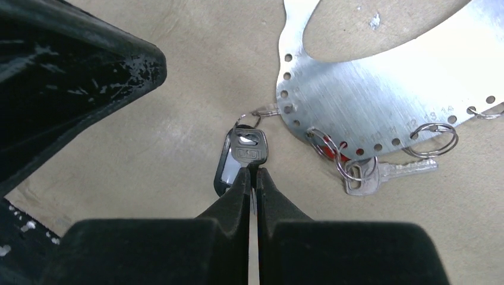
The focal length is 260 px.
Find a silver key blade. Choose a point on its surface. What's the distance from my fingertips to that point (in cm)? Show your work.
Where the fingertips would meet: pixel (254, 173), depth ≈ 15.0 cm
Silver key blade: pixel (249, 154), depth ≈ 14.4 cm
Forward = object depth − fingertip depth = 14.4 − 15.0 = -0.6 cm
Right of the fingertips ≈ -0.3 cm
Down from the fingertips ≈ -1.1 cm
Straight-line distance = √(forward² + right² + down²) = √((-0.6)² + (-0.3)² + (-1.1)²) = 1.3 cm
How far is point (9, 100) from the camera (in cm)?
5.1
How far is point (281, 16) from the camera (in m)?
0.136
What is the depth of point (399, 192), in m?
0.151
